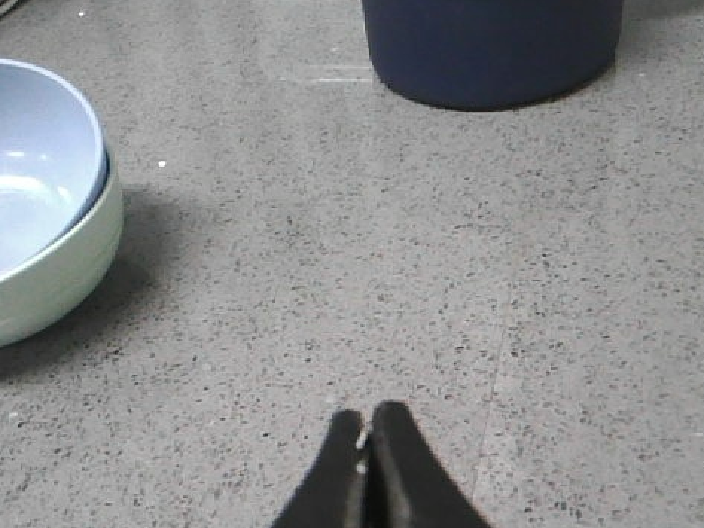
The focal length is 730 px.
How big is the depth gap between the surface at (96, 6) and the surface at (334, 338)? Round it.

About 13 inches

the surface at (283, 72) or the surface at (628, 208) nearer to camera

The surface at (628, 208)

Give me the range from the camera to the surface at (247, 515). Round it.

About 10 inches

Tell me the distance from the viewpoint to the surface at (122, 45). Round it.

About 22 inches

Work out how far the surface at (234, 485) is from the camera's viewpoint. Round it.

About 11 inches

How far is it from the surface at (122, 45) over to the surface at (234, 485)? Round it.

About 16 inches

